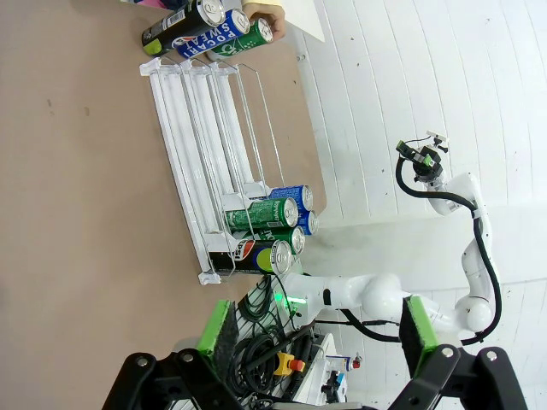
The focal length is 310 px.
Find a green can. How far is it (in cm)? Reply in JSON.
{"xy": [270, 213], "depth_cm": 51.7}
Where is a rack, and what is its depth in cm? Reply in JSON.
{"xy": [194, 91], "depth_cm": 52.4}
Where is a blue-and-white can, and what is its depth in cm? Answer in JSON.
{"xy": [236, 26], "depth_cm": 44.5}
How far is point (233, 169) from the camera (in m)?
0.61
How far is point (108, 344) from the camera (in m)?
0.35
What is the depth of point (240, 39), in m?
0.52
